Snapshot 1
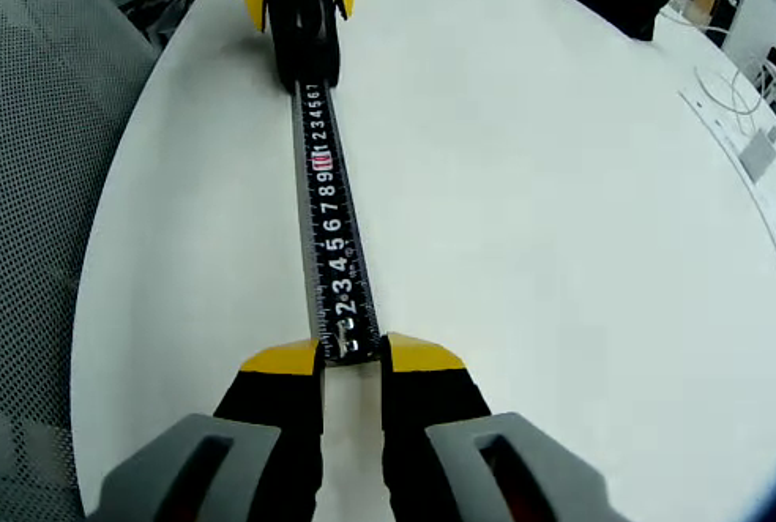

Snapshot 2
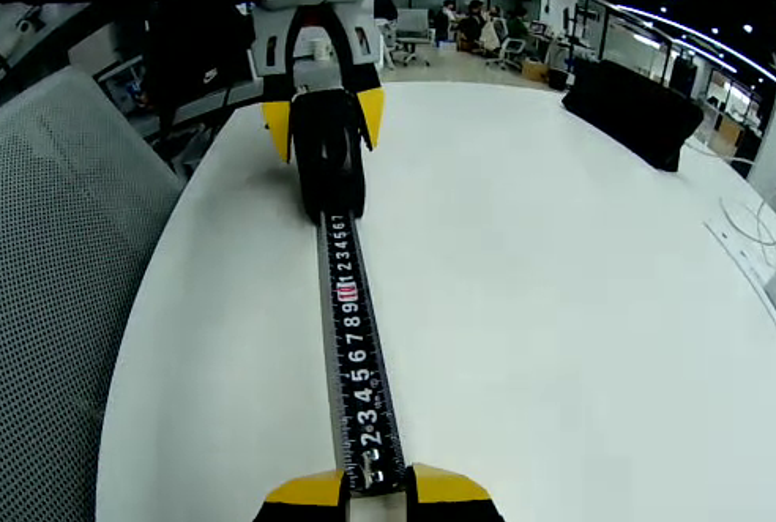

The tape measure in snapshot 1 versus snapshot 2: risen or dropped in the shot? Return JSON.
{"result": "risen"}
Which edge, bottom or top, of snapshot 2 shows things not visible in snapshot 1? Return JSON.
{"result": "top"}
